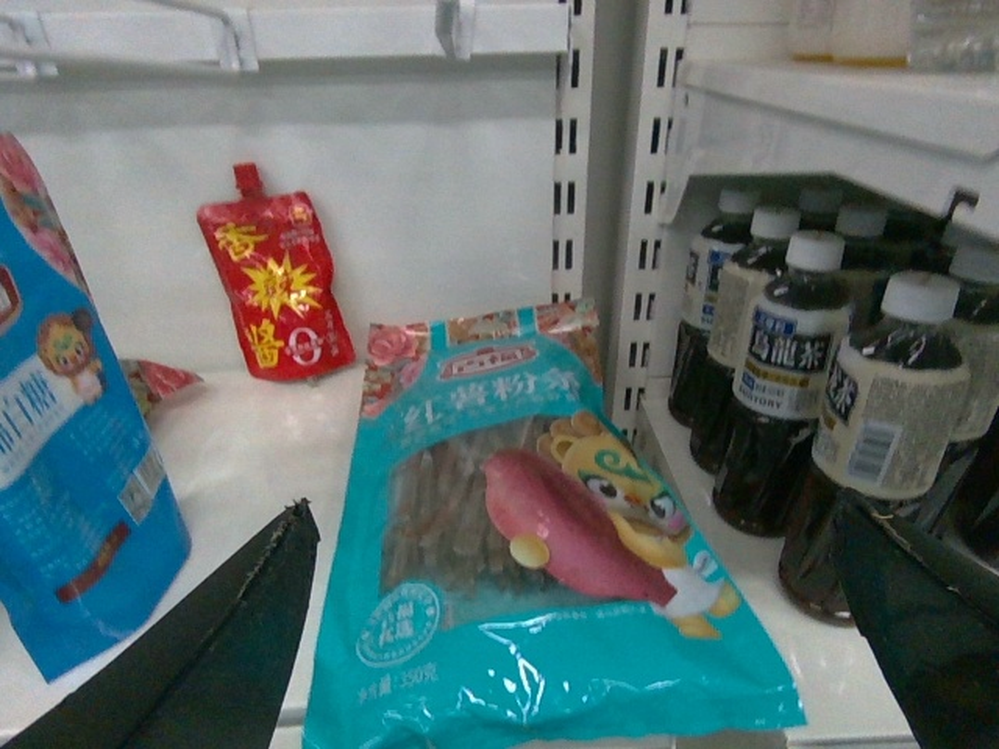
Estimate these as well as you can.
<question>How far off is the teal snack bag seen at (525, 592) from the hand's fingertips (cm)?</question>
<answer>19.3 centimetres.</answer>
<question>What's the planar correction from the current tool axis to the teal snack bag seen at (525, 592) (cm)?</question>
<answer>Left 0.4 centimetres, down 15.1 centimetres.</answer>
